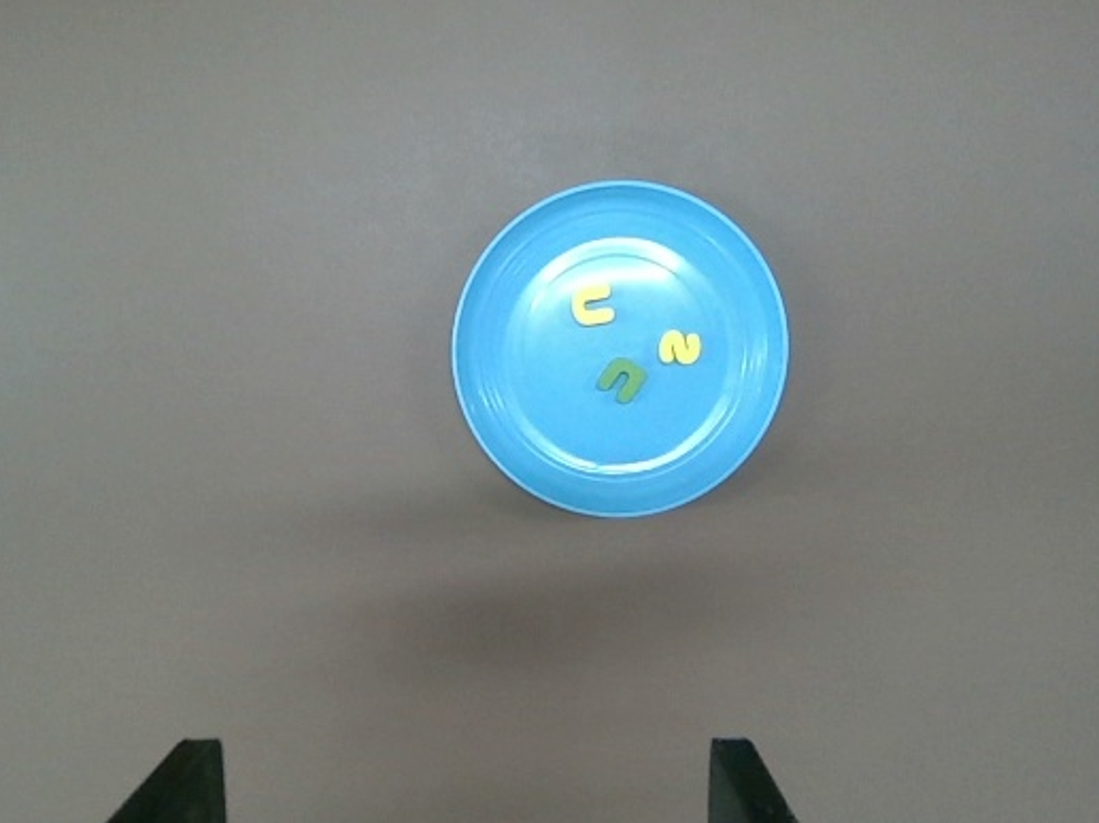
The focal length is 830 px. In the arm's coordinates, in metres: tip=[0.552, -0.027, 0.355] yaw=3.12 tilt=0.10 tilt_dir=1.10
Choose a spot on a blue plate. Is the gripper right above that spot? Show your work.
Blue plate: pixel (534, 407)
Going straight down, the gripper lands at: (529, 443)
Gap right in the image ≈ 0.004 m
Gap up in the image ≈ 0.022 m
Image right, in the arm's axes = (cos(yaw), sin(yaw)) = (cos(3.12), sin(3.12)) = (-1.000, 0.022)
Image up, in the arm's axes = (-sin(yaw), cos(yaw)) = (-0.022, -1.000)
Move = gap right · image right + gap up · image up = 0.004 · (-1.000, 0.022) + 0.022 · (-0.022, -1.000) = (-0.004, -0.022) m
New position = tip + move = (0.552, -0.027) + (-0.004, -0.022) = (0.548, -0.049) m
Length of the move = √((-0.004)² + (-0.022)²) = 0.022 m
Lined up (within 0.02 m)? 0.022 ≥ 0.02, so no
